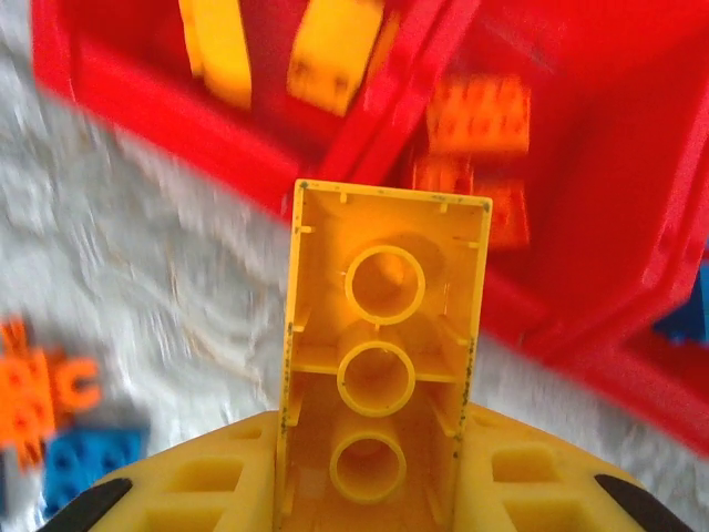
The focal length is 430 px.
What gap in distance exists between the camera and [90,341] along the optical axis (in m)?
0.183

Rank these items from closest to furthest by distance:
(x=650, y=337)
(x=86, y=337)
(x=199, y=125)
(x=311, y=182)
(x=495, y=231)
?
(x=311, y=182) → (x=199, y=125) → (x=86, y=337) → (x=495, y=231) → (x=650, y=337)

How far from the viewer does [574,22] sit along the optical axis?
219 mm

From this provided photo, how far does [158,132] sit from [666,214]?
0.651 ft

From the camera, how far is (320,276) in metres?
0.081

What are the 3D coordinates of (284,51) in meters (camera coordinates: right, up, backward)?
(-0.036, 0.107, -0.215)

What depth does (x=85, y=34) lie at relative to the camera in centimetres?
15.6

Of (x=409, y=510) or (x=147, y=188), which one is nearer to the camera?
(x=409, y=510)

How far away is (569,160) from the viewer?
0.244 m

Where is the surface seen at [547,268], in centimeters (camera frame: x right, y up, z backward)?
(9.6, -0.1, -21.5)

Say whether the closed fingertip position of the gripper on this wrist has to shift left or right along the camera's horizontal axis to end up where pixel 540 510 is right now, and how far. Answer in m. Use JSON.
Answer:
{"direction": "right", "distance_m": 0.024}

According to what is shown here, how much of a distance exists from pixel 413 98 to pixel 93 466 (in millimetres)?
179

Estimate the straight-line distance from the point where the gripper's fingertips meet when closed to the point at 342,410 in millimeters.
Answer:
15

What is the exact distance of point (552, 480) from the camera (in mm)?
63

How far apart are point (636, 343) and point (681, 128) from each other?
12.3 cm

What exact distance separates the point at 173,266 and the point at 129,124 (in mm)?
62

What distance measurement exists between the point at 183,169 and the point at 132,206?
0.028m

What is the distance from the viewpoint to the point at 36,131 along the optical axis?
18.6 centimetres

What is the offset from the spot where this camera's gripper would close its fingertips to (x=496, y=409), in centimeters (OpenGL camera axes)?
(7.3, -4.0, -13.3)

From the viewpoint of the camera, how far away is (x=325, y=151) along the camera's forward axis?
0.214m

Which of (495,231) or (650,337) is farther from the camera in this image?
(650,337)

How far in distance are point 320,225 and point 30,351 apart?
16.8cm

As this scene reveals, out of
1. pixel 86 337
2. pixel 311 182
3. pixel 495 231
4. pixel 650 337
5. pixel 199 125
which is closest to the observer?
pixel 311 182

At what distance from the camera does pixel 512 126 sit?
0.198 meters

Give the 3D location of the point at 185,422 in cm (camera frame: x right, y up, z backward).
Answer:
(-7.5, -6.9, -18.9)

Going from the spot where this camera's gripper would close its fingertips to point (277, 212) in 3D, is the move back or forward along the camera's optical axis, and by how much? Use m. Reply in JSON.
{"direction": "forward", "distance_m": 0.084}
